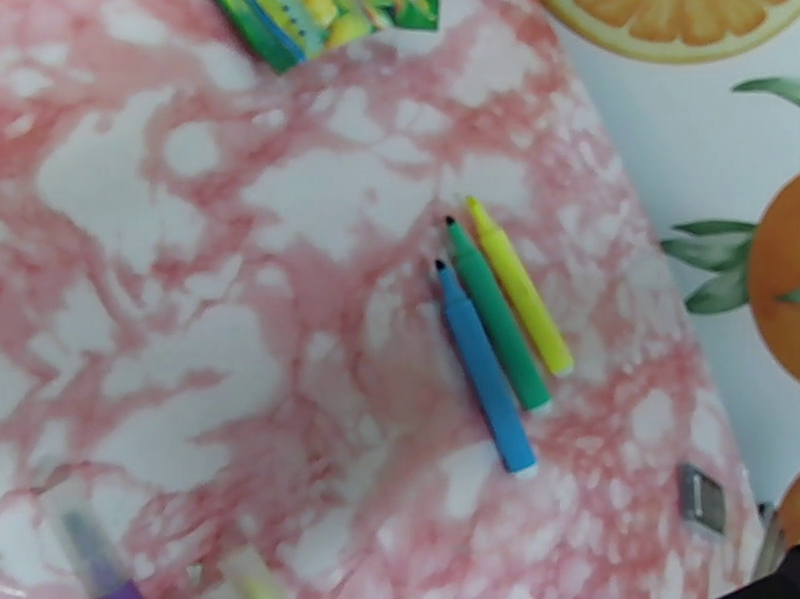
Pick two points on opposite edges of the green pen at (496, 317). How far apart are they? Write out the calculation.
Real size ≈ 11.8 cm
Endpoints: (448, 216), (540, 409)
Size in the image = √((540 − 448)² + (409 − 216)²) = 214 px
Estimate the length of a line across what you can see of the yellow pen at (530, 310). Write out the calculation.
Real size ≈ 12.0 cm
Endpoints: (469, 198), (566, 374)
Size in the image = √((566 − 469)² + (374 − 198)²) = 201 px
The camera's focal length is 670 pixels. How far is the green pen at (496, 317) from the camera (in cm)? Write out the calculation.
Distance from the camera = focal length × real size ÷ size in the image = 670 × 11.8 ÷ 214 = 36.9 cm
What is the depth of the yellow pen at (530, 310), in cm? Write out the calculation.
Distance from the camera = focal length × real size ÷ size in the image = 670 × 12.0 ÷ 201 = 40.0 cm
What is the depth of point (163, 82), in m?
0.246
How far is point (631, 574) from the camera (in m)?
0.416
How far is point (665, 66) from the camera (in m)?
0.636
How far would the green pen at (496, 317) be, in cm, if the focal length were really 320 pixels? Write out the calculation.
Distance from the camera = focal length × real size ÷ size in the image = 320 × 11.8 ÷ 214 = 17.6 cm
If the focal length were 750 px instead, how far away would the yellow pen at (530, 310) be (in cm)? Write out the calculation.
Distance from the camera = focal length × real size ÷ size in the image = 750 × 12.0 ÷ 201 = 44.8 cm
